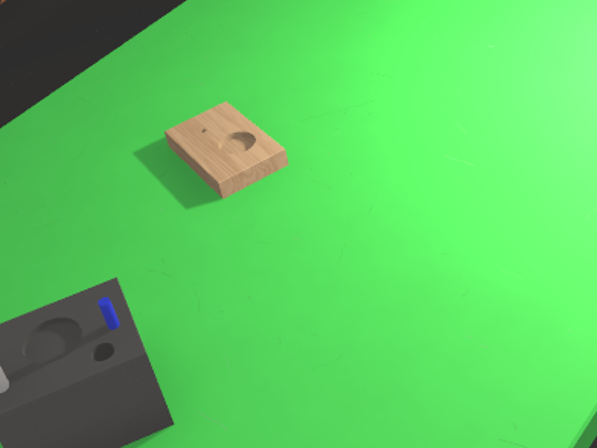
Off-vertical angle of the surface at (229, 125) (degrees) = 89
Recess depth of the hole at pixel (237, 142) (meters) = 0.006
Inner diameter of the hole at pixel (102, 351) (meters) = 0.016
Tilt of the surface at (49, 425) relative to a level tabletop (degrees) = 90
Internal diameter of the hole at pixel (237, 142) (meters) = 0.035
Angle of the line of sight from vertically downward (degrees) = 50
